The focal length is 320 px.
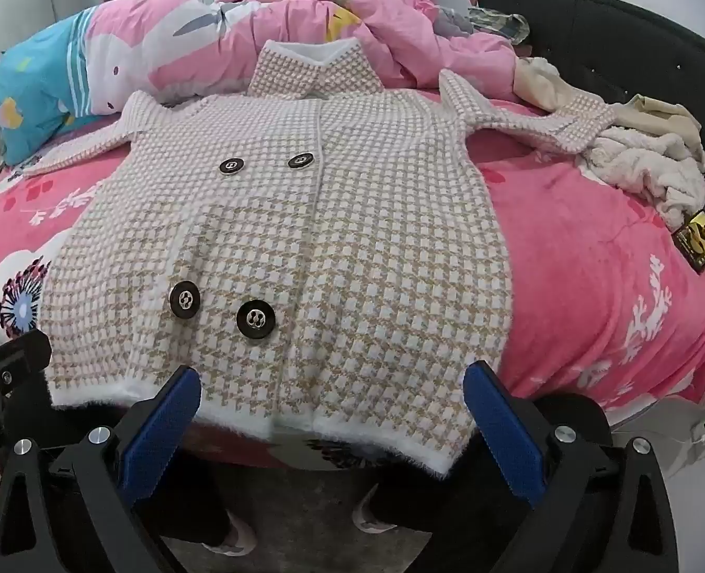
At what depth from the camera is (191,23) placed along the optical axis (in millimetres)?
398

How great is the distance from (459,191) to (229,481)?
2.221 ft

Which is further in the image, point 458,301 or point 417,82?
point 417,82

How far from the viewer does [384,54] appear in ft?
1.663

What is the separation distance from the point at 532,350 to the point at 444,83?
40.3 centimetres

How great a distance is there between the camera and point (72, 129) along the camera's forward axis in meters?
0.547

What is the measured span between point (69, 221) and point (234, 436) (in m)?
0.345

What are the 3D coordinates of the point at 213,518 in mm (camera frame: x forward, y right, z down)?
(379, -213, 374)

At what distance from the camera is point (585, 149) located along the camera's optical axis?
404 millimetres

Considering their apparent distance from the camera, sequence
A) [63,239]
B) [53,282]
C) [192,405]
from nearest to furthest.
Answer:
[192,405] → [53,282] → [63,239]

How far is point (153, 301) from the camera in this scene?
0.669 feet

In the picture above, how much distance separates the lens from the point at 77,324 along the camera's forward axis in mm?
207

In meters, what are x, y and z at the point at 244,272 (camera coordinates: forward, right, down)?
(0.228, -0.079, -0.010)

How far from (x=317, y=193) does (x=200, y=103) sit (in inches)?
15.76

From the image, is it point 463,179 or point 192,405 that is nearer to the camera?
point 192,405

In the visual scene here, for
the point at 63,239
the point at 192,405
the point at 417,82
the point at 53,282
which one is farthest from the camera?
the point at 417,82

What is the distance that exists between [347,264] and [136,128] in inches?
16.68

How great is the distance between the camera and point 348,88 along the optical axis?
1.599 ft

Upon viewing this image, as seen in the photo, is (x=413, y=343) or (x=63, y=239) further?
(x=63, y=239)

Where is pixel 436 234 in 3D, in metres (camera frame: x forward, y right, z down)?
(0.259, 0.070, -0.043)

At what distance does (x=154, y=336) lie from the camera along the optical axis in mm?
190

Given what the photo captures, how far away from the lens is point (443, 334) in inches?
8.69

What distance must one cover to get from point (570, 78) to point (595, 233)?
0.834m
